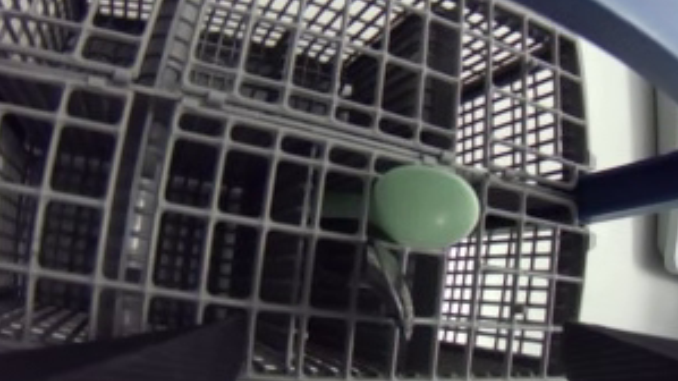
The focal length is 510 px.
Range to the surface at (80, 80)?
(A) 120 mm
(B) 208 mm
(A) 120 mm
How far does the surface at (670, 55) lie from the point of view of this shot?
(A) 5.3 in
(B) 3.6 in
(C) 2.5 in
(C) 2.5 in
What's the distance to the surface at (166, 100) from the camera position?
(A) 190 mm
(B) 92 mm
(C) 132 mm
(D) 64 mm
(C) 132 mm
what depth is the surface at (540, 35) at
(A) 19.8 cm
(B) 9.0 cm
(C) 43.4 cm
(A) 19.8 cm
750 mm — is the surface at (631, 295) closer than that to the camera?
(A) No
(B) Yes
(B) Yes
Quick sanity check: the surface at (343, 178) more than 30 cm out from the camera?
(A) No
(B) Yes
(A) No
